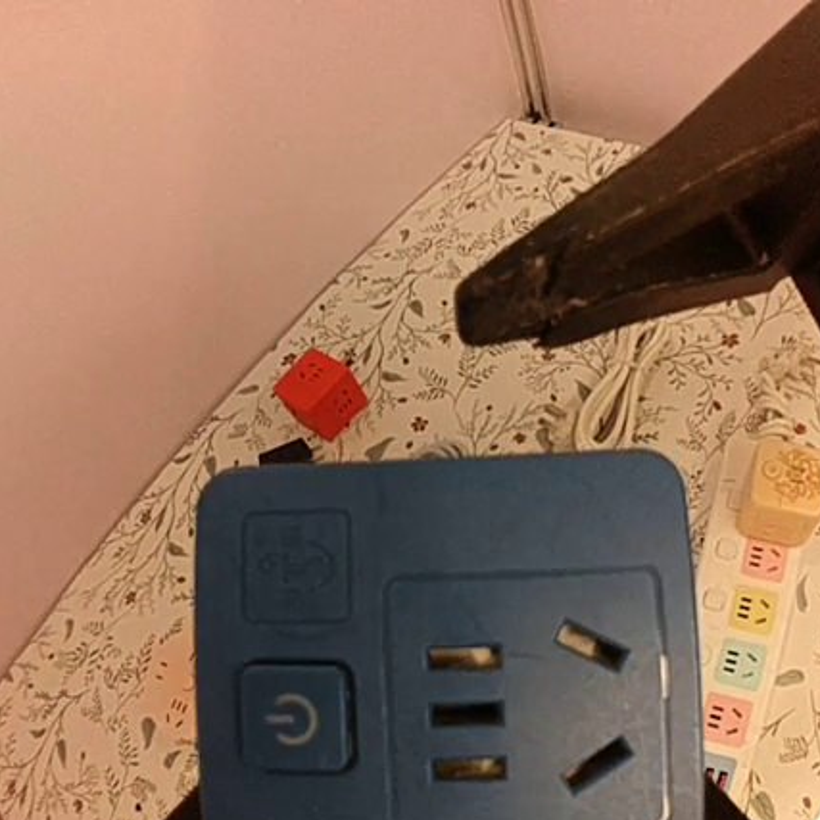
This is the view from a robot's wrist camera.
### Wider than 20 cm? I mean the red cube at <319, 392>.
no

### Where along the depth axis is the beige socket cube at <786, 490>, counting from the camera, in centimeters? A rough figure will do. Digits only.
41

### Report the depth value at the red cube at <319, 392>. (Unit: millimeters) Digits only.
605

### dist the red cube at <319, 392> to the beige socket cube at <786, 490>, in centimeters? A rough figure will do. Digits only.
41

